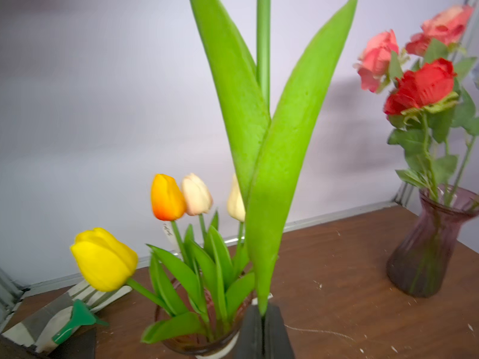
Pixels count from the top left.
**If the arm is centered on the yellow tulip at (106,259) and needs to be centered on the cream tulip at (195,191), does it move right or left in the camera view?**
right

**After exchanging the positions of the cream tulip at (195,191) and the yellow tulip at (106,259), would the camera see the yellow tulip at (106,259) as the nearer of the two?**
no

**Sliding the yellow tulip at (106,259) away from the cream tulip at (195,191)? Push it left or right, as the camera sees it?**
left

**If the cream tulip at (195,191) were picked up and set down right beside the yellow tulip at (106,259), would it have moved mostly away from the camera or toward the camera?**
toward the camera

